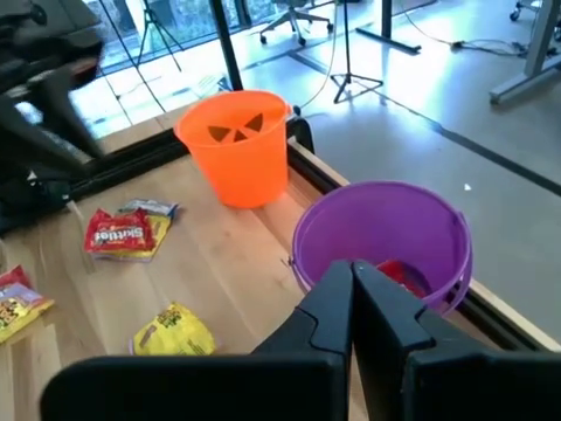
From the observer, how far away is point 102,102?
3038 mm

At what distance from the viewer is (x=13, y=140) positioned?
294mm

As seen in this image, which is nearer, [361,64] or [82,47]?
[82,47]

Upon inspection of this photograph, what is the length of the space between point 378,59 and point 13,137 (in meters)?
3.022

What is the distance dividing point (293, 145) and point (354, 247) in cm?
28.4

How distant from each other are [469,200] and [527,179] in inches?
12.80

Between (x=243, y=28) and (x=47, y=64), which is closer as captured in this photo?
(x=47, y=64)

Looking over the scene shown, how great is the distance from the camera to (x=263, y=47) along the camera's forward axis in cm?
345.4

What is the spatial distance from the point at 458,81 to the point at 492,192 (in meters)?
1.170

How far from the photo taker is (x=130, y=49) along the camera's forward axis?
3.525 m

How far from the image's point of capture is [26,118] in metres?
0.292

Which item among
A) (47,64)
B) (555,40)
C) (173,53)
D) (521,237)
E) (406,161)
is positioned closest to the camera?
(47,64)

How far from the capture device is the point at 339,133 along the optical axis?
2.232 metres

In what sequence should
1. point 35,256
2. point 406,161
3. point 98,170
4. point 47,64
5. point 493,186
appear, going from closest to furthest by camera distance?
point 47,64
point 35,256
point 98,170
point 493,186
point 406,161

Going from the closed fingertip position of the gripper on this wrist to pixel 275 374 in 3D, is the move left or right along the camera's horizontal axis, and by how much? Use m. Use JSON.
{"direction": "left", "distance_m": 0.022}

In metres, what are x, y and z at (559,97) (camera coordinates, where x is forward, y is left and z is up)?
(2.129, -1.693, 0.688)

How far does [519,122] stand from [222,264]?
2.180 metres

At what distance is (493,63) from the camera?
8.440ft

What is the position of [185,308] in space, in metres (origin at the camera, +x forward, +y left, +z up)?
(0.414, 0.100, -0.104)

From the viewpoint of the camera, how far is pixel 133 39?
11.511 ft

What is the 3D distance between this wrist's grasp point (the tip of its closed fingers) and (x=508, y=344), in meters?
0.305

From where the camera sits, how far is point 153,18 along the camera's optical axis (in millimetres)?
3477

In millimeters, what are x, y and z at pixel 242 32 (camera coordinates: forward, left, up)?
(3847, 372, 1789)

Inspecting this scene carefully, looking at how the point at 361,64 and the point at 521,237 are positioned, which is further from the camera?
the point at 361,64

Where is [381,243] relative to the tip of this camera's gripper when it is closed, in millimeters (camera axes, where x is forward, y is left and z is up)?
(276, -83, -16)

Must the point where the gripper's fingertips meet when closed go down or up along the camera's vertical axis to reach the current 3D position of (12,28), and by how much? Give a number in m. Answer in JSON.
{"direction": "up", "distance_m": 0.150}

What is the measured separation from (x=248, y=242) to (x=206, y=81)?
2.780 meters
